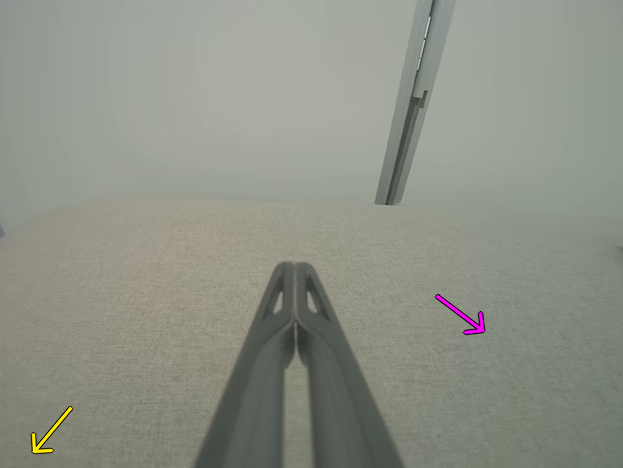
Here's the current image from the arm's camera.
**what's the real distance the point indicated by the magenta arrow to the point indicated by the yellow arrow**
12.7 inches

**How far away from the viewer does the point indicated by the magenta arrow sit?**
10.5 inches

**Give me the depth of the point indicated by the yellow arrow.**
6.4 inches

